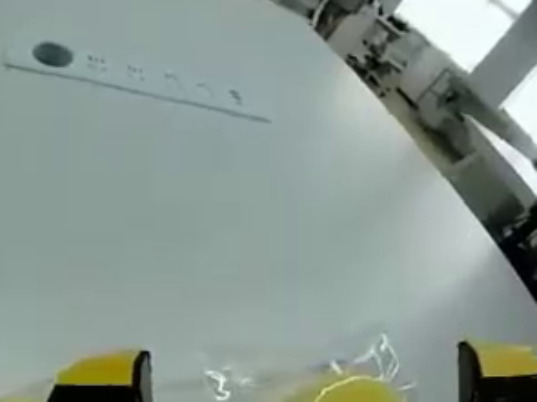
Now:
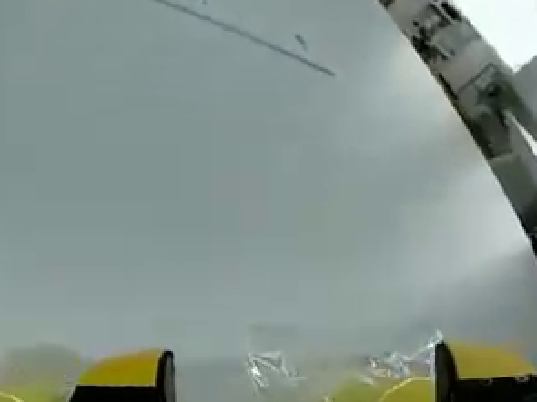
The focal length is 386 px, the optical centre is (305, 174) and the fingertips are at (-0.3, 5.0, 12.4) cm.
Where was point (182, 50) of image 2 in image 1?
[129, 127]
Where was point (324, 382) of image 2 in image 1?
[283, 388]
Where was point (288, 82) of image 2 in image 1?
[229, 138]
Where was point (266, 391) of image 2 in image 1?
out of view
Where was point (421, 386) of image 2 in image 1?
[366, 384]
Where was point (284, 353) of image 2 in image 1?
[241, 368]
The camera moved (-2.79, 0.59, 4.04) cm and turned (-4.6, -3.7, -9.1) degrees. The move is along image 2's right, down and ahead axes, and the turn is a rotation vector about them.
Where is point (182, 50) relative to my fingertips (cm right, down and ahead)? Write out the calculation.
Same point in image 1: (129, 127)
Lens distortion: too large to triangulate
Estimated depth ≈ 24.8 cm
Right of the camera ≈ -8.5 cm
Down from the camera ≈ -8.6 cm
Offset = (right, down, depth) - fingertips = (-8.5, -8.6, 24.8) - (-0.3, 5.0, 12.4) = (-8.2, -13.6, 12.4) cm
Between the fingers? no
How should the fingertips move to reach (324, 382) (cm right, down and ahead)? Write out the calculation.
Same point in image 1: (283, 388)
Lens distortion: too large to triangulate
Estimated depth ≈ 17.1 cm
Right of the camera ≈ 1.0 cm
Down from the camera ≈ 10.3 cm
Offset = (right, down, depth) - fingertips = (1.0, 10.3, 17.1) - (-0.3, 5.0, 12.4) = (1.3, 5.3, 4.7) cm
Between the fingers? no
